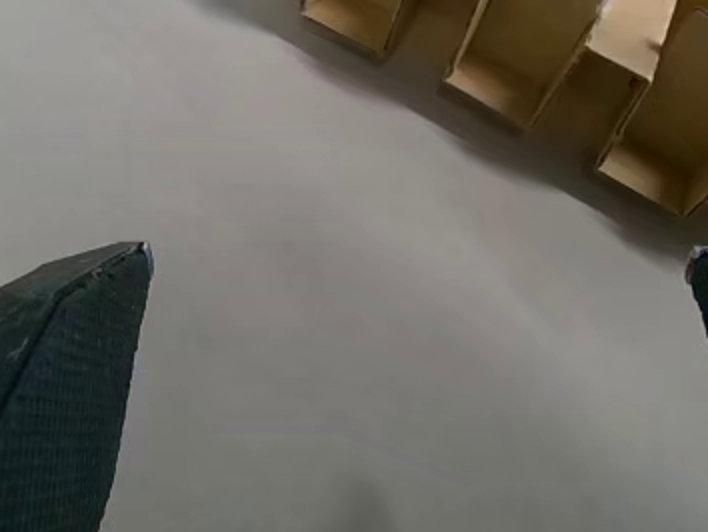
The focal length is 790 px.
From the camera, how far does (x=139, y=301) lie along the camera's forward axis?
100 mm

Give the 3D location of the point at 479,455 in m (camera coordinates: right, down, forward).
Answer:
(0.022, 0.033, 0.141)

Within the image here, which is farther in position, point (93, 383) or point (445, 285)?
point (445, 285)

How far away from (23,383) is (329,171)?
0.119m

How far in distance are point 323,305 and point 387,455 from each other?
31 millimetres

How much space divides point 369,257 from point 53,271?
85 millimetres

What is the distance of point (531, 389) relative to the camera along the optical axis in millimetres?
153

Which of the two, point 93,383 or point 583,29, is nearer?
point 93,383

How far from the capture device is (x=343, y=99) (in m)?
0.197

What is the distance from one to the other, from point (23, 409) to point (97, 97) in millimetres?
120

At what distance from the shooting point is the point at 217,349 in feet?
0.455

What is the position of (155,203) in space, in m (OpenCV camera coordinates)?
(-0.040, -0.013, 0.156)

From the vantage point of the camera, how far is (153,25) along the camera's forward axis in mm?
194

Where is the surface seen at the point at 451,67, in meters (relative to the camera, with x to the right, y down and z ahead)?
(0.025, -0.051, 0.200)

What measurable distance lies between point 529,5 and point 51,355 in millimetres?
163

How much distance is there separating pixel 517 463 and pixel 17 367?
3.88 inches

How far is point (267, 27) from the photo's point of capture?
208mm

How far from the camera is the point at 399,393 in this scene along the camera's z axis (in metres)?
0.145

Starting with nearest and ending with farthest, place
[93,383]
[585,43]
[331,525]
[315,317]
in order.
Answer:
1. [93,383]
2. [331,525]
3. [315,317]
4. [585,43]

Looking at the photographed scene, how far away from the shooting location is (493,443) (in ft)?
0.470

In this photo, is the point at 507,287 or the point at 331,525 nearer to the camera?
the point at 331,525

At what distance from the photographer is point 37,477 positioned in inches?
2.66

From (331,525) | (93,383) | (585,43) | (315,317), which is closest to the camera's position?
(93,383)
